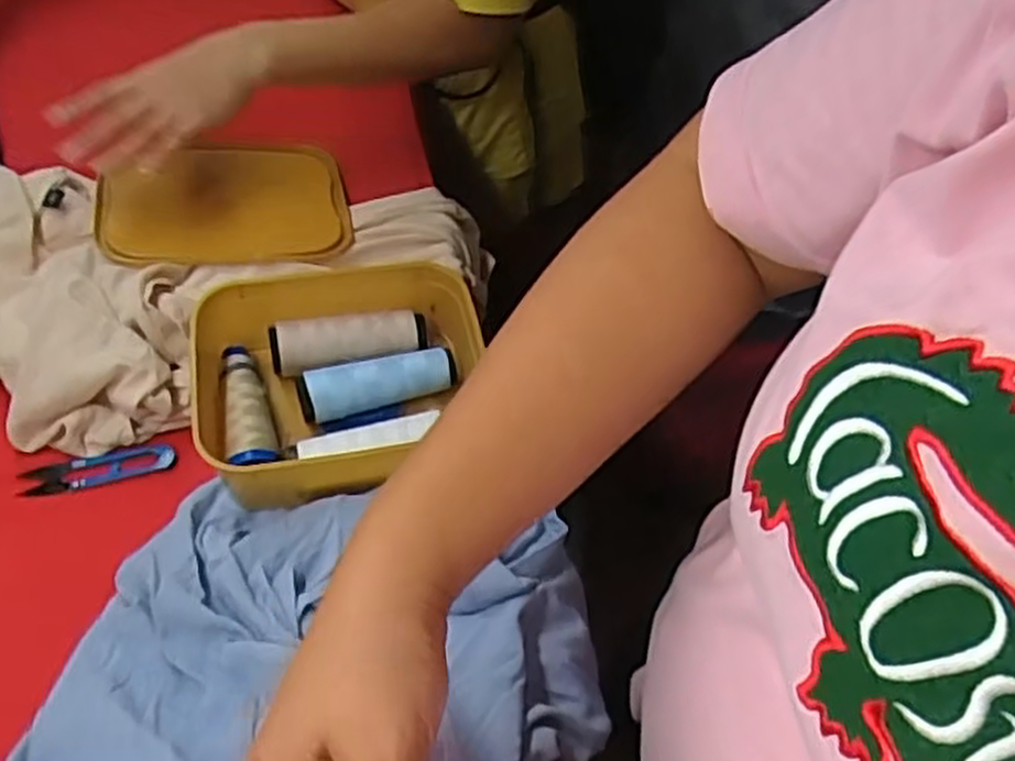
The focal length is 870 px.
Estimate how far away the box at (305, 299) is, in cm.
61.7
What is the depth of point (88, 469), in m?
0.60
